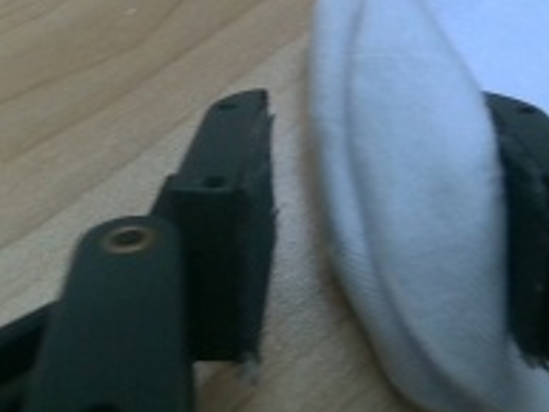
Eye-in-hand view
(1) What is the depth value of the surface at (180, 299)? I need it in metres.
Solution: It's 0.066 m away.
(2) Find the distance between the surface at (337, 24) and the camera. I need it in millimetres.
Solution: Roughly 105 mm.
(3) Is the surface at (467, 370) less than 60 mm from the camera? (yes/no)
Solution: No.
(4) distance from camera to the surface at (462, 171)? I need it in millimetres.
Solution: 86 mm, roughly.
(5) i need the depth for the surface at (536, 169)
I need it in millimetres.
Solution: Close to 77 mm.
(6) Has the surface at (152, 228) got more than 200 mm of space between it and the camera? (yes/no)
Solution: No.
